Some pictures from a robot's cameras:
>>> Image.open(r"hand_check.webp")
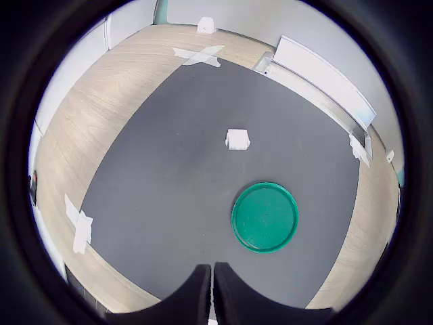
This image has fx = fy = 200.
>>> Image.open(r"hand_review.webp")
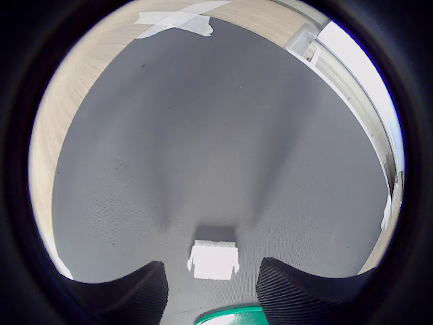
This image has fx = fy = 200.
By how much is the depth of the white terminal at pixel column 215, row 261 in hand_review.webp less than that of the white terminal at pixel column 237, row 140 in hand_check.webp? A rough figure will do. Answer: 6 inches
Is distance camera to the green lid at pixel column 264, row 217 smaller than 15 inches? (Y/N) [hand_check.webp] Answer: Y
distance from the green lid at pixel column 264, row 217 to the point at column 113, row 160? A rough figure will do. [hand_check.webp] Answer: 8 inches
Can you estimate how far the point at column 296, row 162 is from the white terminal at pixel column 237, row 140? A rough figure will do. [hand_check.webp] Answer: 4 inches
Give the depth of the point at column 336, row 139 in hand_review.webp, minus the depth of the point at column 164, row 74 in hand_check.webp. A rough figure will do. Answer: -7 inches
